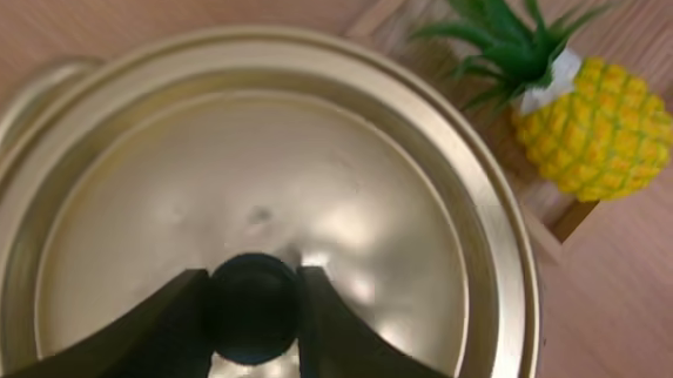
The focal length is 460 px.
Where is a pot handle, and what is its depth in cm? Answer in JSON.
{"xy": [24, 110], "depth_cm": 13.5}
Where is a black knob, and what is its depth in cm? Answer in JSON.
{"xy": [254, 306], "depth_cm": 12.1}
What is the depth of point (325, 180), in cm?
15.7
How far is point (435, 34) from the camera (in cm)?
20.7
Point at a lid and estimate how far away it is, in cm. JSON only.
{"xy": [253, 222], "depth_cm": 15.6}
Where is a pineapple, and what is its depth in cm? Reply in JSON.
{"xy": [593, 128], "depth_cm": 19.2}
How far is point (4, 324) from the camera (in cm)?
13.1
